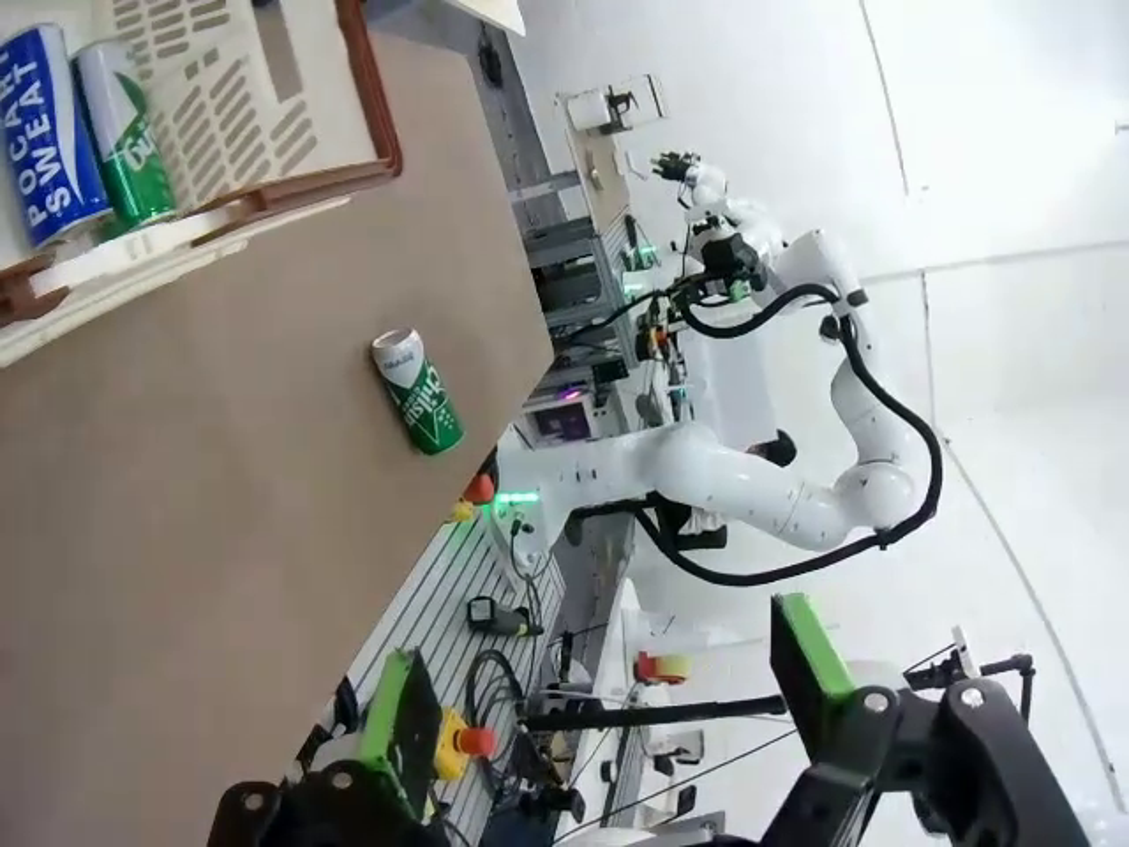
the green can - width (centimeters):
5.6
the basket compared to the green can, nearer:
basket
